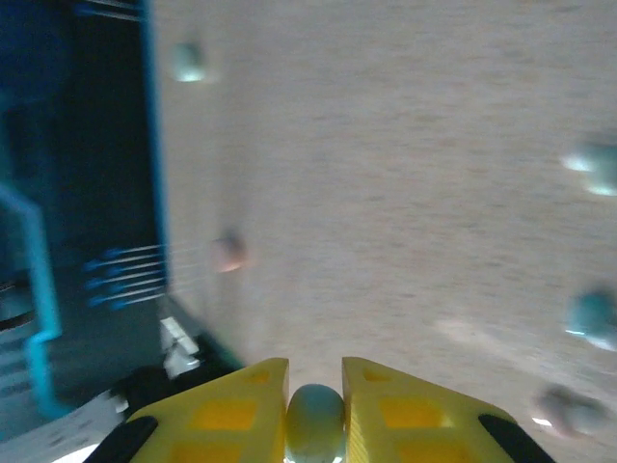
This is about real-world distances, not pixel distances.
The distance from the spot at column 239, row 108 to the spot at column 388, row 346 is 12.0 inches.
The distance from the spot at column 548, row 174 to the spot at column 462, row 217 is 2.1 inches.
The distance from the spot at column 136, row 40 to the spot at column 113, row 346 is 23.6 inches.
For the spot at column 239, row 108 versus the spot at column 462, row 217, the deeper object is the spot at column 239, row 108.
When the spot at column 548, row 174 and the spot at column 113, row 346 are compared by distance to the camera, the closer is the spot at column 548, row 174.
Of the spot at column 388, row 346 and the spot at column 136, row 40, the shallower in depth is the spot at column 388, row 346.
